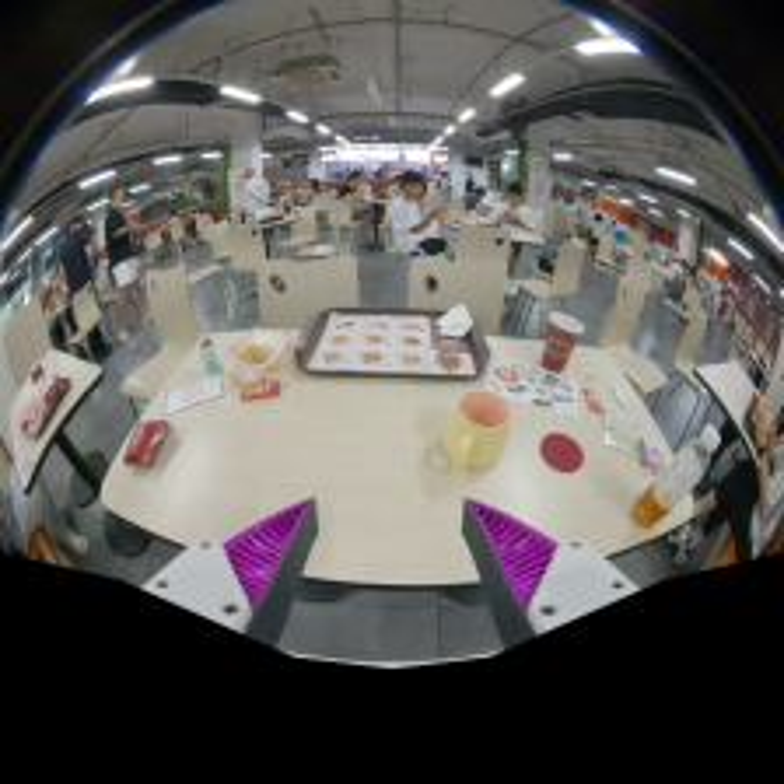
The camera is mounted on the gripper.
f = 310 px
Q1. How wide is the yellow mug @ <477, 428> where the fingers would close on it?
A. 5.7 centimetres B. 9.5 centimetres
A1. B.

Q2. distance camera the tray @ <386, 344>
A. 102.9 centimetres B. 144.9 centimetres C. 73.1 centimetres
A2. C.

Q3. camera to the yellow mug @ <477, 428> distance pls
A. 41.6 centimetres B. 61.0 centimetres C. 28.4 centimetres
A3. A.

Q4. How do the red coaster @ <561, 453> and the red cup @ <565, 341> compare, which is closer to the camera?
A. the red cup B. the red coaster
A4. B.

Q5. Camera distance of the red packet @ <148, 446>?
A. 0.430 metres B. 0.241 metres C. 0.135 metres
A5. A.

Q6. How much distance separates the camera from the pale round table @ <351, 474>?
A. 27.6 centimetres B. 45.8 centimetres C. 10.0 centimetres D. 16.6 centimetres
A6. B.

